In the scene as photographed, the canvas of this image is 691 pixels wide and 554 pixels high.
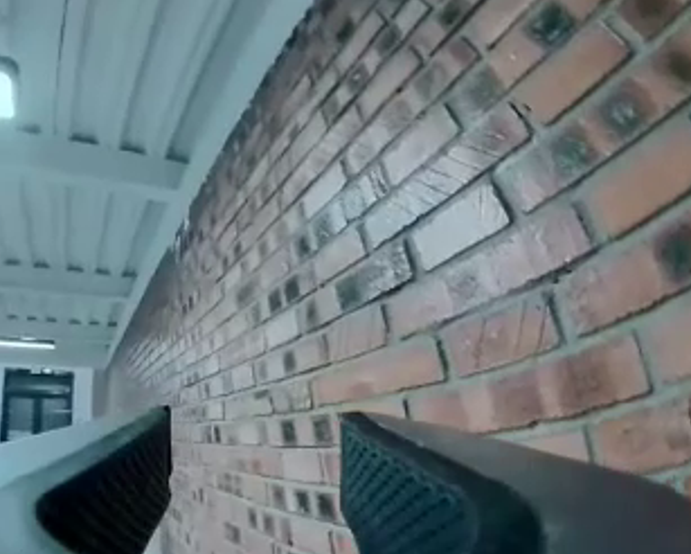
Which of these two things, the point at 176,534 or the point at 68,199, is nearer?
the point at 176,534

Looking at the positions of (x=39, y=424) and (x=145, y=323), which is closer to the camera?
(x=145, y=323)

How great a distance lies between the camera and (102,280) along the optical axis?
2.288m

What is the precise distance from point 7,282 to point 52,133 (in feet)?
5.341

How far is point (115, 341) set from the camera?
2.870 meters

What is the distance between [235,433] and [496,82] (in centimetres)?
79.8

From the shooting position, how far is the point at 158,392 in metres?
1.321

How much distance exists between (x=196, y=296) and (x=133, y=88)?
2.899 ft

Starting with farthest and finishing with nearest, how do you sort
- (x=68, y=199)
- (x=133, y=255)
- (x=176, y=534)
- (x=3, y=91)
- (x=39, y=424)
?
(x=39, y=424)
(x=133, y=255)
(x=68, y=199)
(x=176, y=534)
(x=3, y=91)

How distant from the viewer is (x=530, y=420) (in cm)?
30.1

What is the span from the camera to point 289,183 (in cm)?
63.7

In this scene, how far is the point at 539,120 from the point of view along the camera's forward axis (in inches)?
12.14

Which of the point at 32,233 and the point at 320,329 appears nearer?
the point at 320,329

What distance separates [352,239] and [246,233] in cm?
36.0

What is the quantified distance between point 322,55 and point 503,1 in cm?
35.9

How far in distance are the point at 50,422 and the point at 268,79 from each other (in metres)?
6.901

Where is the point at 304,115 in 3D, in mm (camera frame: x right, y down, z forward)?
(-68, -309, 612)

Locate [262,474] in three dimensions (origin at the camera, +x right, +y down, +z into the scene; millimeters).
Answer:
(-148, 397, 621)

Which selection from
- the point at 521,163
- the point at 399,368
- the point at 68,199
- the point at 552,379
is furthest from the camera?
the point at 68,199

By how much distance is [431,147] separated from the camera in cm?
40.3

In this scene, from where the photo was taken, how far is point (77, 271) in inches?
84.16

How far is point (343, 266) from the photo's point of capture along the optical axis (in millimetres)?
510

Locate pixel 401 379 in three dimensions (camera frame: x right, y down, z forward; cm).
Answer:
(7.0, 12.2, 41.6)
